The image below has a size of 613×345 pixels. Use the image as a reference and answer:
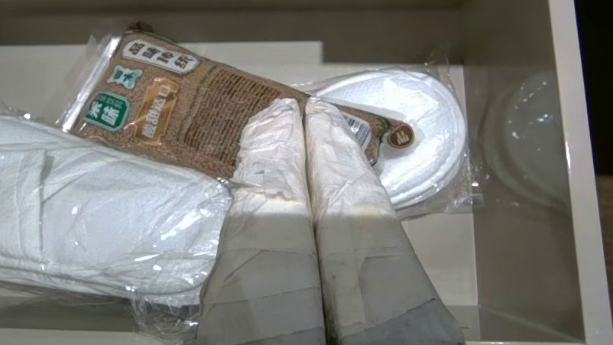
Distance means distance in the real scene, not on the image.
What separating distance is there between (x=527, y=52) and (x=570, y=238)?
126 millimetres

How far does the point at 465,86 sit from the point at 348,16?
12.2cm

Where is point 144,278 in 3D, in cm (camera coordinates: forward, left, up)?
(29.9, 10.0, -6.5)

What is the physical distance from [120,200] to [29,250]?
6.6 cm

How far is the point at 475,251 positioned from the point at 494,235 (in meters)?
0.04

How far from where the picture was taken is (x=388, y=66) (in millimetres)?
454

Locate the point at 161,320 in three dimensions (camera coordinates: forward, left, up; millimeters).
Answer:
(304, 90, -92)

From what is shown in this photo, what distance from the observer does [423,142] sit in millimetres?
398

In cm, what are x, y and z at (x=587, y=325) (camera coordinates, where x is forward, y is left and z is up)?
(29.5, -15.5, -8.4)

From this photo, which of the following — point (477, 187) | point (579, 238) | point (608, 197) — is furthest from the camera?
point (608, 197)

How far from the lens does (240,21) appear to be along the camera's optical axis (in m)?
0.46

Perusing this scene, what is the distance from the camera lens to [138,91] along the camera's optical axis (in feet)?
1.25

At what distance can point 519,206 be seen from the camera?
14.55 inches

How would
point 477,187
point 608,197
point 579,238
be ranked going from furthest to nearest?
point 608,197
point 477,187
point 579,238

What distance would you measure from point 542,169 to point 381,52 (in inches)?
7.11

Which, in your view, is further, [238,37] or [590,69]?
[590,69]

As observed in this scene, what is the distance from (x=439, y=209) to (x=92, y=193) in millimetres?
283

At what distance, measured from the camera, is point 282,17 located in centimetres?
45.6

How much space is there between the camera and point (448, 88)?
414 millimetres

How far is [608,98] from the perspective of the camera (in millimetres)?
879

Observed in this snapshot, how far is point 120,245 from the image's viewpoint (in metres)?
0.30

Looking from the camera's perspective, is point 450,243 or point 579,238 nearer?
point 579,238
